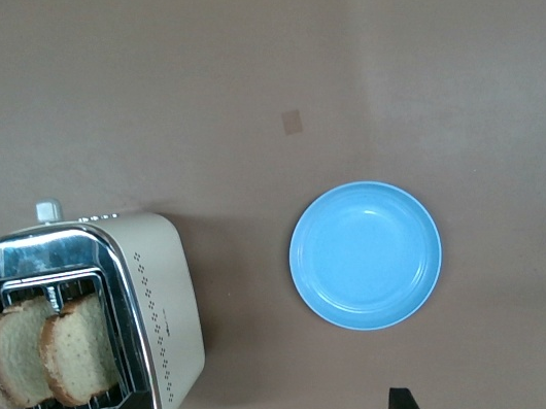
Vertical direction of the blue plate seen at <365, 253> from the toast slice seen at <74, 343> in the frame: up
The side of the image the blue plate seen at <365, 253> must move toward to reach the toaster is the left.
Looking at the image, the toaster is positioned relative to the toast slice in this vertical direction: up.
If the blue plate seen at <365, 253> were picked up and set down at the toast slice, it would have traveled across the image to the left.
